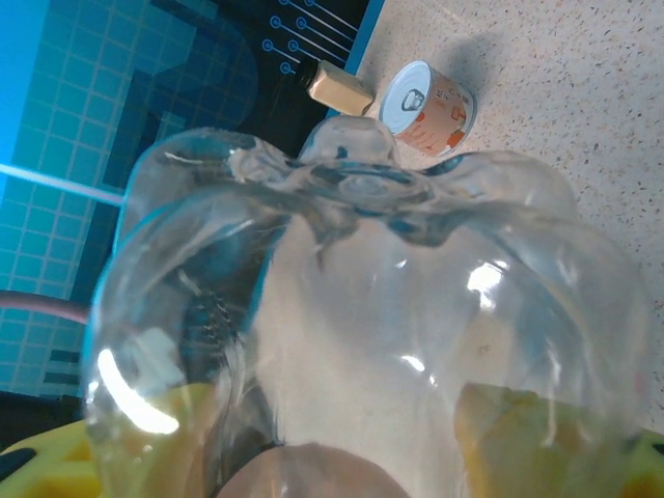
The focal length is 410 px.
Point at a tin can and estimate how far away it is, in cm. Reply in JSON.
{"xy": [427, 109], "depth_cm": 36.8}
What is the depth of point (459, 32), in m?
0.44
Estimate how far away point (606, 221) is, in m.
0.27
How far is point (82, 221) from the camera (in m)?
0.61
